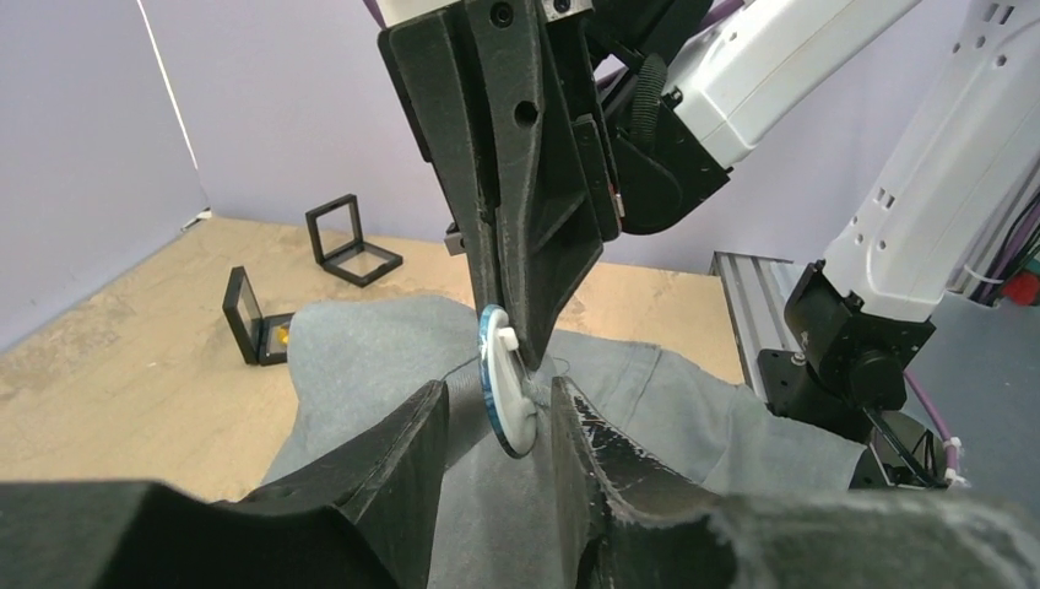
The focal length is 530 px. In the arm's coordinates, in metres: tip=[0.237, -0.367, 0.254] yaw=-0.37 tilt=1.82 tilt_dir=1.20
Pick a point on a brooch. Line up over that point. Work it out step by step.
Brooch: at (505, 399)
Spot straight below the gripper: below the image
Error right in the image ≈ 0.002 m
Error up in the image ≈ -0.008 m, ignoring height (the point only appears above the landing spot because of the viewpoint)
Image right, in the arm's axes = (cos(yaw), sin(yaw)) = (cos(-0.37), sin(-0.37)) = (0.932, -0.362)
Image up, in the arm's axes = (-sin(yaw), cos(yaw)) = (0.362, 0.932)
Move = error right × image right + error up × image up = 0.002 × (0.932, -0.362) + (-0.008) × (0.362, 0.932) = (-0.001, -0.008) m
Goal = tip + move = (0.237, -0.367) + (-0.001, -0.008) = (0.236, -0.375) m
Length of the move = √((-0.001)² + (-0.008)²) = 0.008 m
Lined up already (within 0.02 m)? 0.008 < 0.02, so yes
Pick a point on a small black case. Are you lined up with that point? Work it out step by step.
Small black case: at (252, 315)
Spot straight below the gripper: below the image
Error right in the image ≈ -0.256 m
Error up in the image ≈ 0.305 m
Image right, in the arm's axes = (cos(yaw), sin(yaw)) = (cos(-0.37), sin(-0.37)) = (0.932, -0.362)
Image up, in the arm's axes = (-sin(yaw), cos(yaw)) = (0.362, 0.932)
Move = error right × image right + error up × image up = -0.256 × (0.932, -0.362) + 0.305 × (0.362, 0.932) = (-0.128, 0.377) m
Goal = tip + move = (0.237, -0.367) + (-0.128, 0.377) = (0.109, 0.010) m
Length of the move = √((-0.128)² + 0.377²) = 0.398 m
Lined up (within 0.02 m)? 0.398 ≥ 0.02, so no
